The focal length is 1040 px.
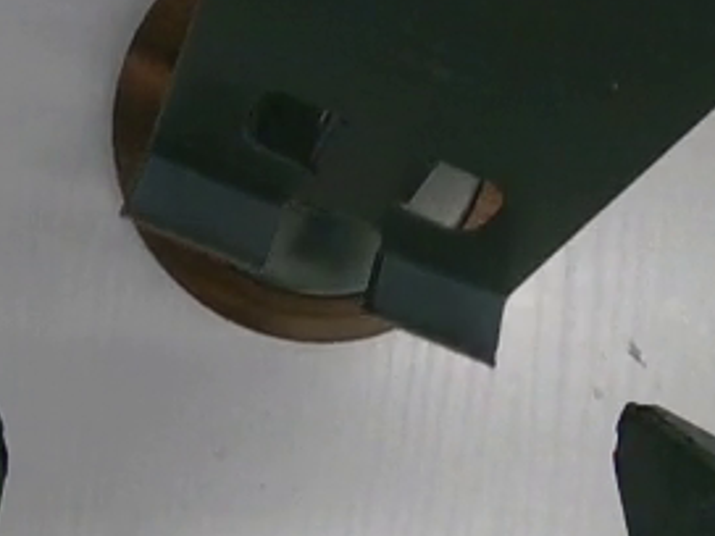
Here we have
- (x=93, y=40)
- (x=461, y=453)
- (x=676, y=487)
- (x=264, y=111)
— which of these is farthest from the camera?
(x=461, y=453)

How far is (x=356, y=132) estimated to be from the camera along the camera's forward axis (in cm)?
15.4

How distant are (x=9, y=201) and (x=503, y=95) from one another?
127 millimetres

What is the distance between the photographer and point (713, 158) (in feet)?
0.835

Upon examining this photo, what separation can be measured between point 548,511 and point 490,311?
0.304 ft

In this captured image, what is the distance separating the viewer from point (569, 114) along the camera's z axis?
0.142 m

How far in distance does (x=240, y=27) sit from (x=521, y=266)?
0.208ft

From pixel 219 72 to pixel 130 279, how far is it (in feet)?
0.301

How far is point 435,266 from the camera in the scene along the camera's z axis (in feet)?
0.582

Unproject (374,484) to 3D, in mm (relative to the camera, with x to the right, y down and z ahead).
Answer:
(4, 52, 244)

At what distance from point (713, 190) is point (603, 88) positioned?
13.0 centimetres

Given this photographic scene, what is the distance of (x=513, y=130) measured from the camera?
0.481ft

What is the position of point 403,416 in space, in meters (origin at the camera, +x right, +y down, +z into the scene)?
(0.011, 0.035, 0.244)

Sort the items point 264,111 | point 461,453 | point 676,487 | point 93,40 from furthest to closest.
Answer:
point 461,453 > point 93,40 > point 264,111 > point 676,487

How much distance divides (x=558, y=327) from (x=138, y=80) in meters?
0.114

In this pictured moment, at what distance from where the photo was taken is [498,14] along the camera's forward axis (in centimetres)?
12.9

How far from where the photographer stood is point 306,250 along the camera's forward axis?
226mm

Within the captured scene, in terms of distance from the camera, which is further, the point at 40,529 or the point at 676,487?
the point at 40,529

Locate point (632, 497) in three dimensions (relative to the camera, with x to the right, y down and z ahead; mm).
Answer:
(38, 32, 145)

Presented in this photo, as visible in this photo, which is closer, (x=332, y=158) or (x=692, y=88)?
(x=692, y=88)

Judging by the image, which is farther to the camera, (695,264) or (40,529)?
(695,264)

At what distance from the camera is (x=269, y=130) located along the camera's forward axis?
0.163 m

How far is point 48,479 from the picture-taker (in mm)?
230
